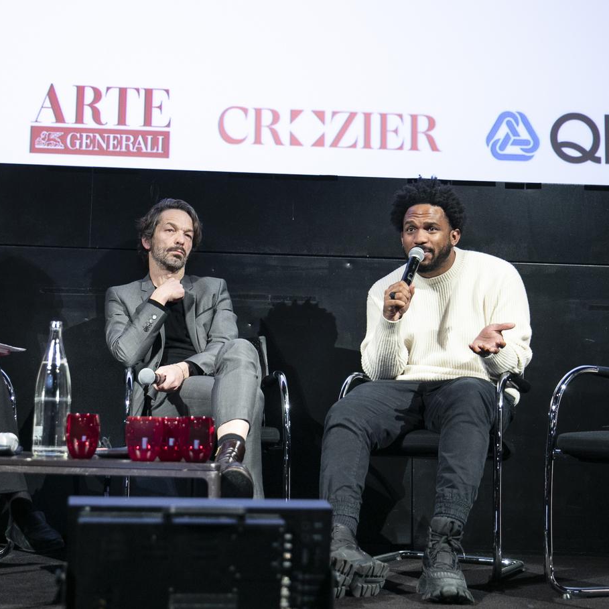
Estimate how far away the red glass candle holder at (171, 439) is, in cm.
186.2
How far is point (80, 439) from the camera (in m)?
1.832
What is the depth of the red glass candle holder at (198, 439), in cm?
187.3
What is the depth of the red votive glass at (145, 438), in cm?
187.0
